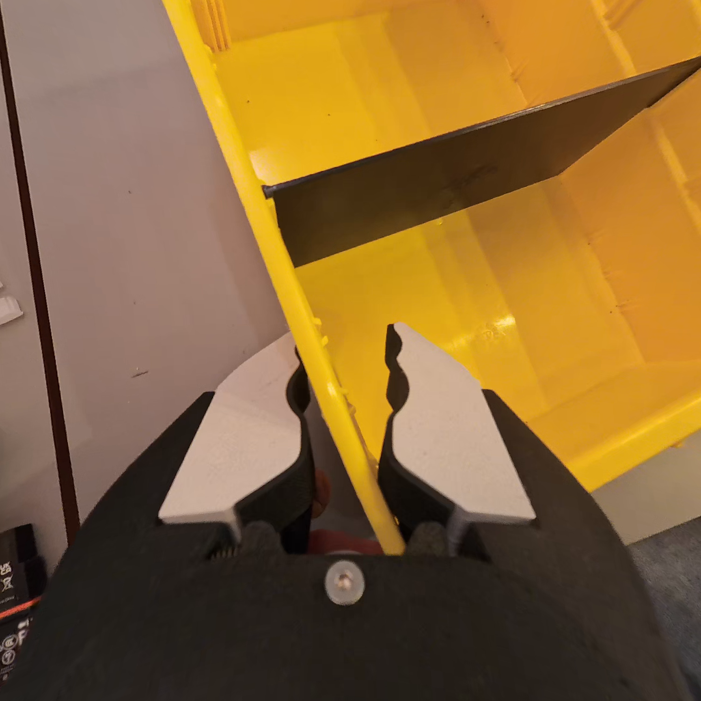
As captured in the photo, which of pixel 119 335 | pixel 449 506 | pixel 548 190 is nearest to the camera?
pixel 449 506

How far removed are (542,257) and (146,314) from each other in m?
0.23

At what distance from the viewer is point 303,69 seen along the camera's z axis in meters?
0.19

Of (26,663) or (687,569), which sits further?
(687,569)

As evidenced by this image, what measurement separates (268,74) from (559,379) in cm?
24.0

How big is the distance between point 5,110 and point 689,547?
0.53 m

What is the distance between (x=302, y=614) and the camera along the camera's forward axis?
4.5cm

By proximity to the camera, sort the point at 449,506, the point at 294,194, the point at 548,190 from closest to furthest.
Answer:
the point at 449,506
the point at 294,194
the point at 548,190

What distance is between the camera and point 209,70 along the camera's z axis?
8.9 centimetres

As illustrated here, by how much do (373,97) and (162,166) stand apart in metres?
0.14

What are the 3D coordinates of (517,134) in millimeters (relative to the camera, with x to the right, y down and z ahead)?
(70, -90, 140)

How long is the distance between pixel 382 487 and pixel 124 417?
0.16 metres

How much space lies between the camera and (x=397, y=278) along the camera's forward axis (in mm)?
184

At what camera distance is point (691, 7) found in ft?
0.47

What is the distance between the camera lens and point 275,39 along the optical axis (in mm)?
186

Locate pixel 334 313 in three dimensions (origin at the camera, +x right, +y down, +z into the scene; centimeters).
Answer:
(-0.9, -2.0, 17.6)

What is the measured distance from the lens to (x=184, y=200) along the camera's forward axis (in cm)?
20.1

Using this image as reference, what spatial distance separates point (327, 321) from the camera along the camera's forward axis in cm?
17.5

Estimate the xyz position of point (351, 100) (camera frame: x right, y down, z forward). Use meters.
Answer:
(0.000, -0.145, 0.192)

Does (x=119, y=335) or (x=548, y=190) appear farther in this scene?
(x=548, y=190)

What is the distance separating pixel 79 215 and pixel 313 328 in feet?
0.64

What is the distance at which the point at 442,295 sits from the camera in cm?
18.8

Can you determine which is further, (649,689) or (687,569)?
(687,569)
